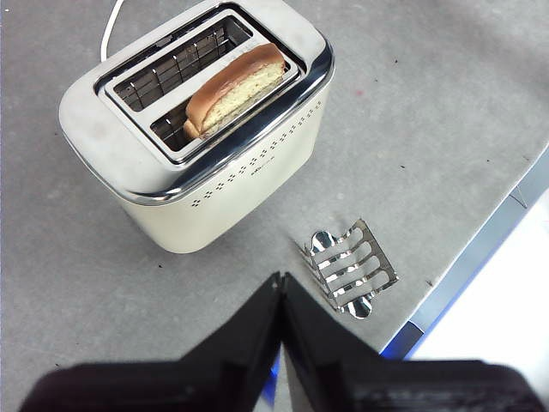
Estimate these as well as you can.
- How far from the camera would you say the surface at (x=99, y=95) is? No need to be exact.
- 34 cm
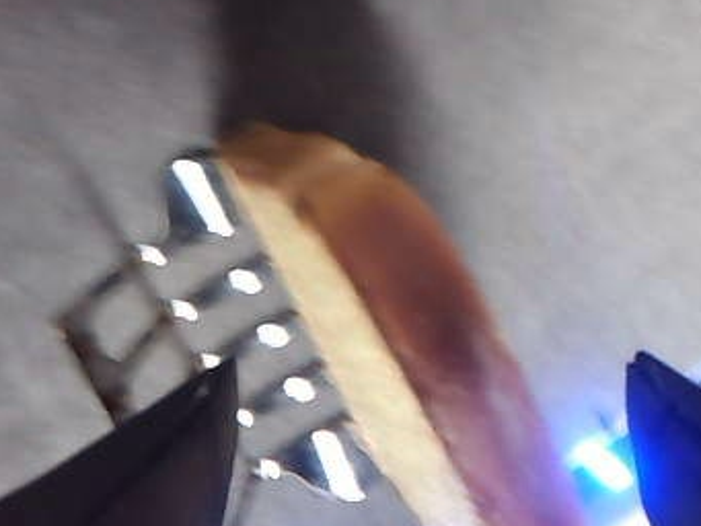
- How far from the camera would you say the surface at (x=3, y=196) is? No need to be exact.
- 28 cm
